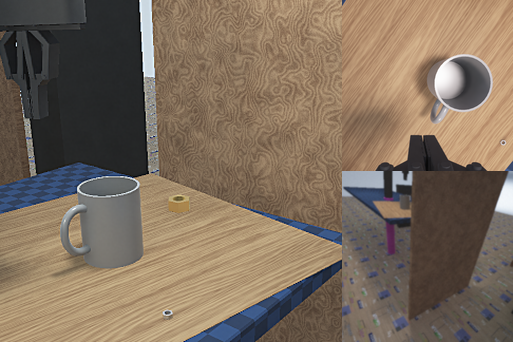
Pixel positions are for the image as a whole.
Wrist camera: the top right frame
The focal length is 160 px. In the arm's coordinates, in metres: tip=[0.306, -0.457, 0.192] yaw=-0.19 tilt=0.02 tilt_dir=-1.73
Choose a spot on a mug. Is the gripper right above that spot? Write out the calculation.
Mug: at (459, 85)
Where the gripper would land: (414, 102)
Gap right in the image ≈ 0.085 m
Gap up in the image ≈ 0.035 m
Image right, in the arm's axes = (cos(yaw), sin(yaw)) = (cos(-0.19), sin(-0.19)) = (0.982, -0.189)
Image up, in the arm's axes = (-sin(yaw), cos(yaw)) = (0.189, 0.982)
Move = gap right × image right + gap up × image up = 0.085 × (0.982, -0.189) + 0.035 × (0.189, 0.982) = (0.090, 0.018) m
Target = tip + move = (0.306, -0.457) + (0.090, 0.018) = (0.396, -0.439) m
Length of the move = √(0.090² + 0.018²) = 0.092 m
Lined up (within 0.02 m)? 0.092 ≥ 0.02, so no
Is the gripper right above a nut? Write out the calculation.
Nut: at (503, 143)
Where the gripper would land: (414, 102)
Gap right in the image ≈ 0.176 m
Gap up in the image ≈ -0.081 m
Image right, in the arm's axes = (cos(yaw), sin(yaw)) = (cos(-0.19), sin(-0.19)) = (0.982, -0.189)
Image up, in the arm's axes = (-sin(yaw), cos(yaw)) = (0.189, 0.982)
Move = gap right × image right + gap up × image up = 0.176 × (0.982, -0.189) + (-0.081) × (0.189, 0.982) = (0.158, -0.113) m
Target = tip + move = (0.306, -0.457) + (0.158, -0.113) = (0.464, -0.570) m
Length of the move = √(0.158² + (-0.113)²) = 0.194 m
Lined up (within 0.02 m)? 0.194 ≥ 0.02, so no
